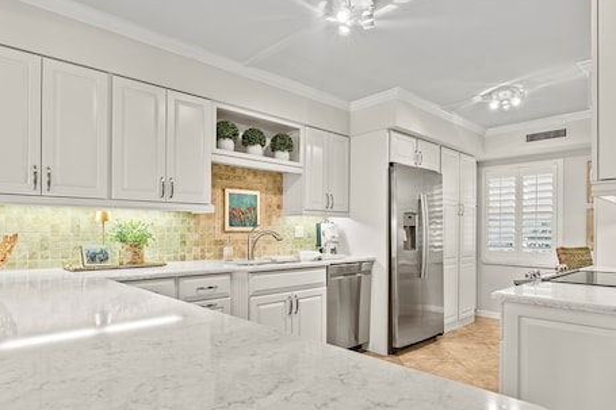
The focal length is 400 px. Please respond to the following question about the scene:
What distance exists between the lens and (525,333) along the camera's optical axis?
1.67 metres

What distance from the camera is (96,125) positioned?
8.68ft

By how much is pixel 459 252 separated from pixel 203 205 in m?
3.25

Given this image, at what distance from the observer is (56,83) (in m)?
2.51

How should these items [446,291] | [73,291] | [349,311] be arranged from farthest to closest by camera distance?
1. [446,291]
2. [349,311]
3. [73,291]

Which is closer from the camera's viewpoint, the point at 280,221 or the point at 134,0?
the point at 134,0

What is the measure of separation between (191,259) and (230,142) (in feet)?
3.34

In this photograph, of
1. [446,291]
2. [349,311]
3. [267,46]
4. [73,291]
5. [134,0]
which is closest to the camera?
[73,291]

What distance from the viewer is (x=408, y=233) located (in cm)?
402

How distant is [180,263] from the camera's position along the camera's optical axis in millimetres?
3156

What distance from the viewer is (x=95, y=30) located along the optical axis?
2.69 metres

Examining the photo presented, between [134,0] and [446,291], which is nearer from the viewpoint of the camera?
[134,0]

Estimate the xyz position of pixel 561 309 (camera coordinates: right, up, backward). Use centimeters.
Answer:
(102, -42, -158)

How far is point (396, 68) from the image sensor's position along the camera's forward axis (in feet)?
11.3

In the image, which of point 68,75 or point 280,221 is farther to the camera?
point 280,221

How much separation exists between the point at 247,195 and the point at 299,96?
1.05 meters

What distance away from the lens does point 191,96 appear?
311 centimetres

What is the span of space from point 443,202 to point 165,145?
3133 mm

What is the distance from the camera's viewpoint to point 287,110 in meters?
3.74

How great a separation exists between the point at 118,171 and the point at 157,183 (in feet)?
0.88

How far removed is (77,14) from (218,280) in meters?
1.90

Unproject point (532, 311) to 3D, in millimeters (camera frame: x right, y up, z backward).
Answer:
(949, -454, -1658)

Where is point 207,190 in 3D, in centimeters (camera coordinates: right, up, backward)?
(-77, 11, -314)
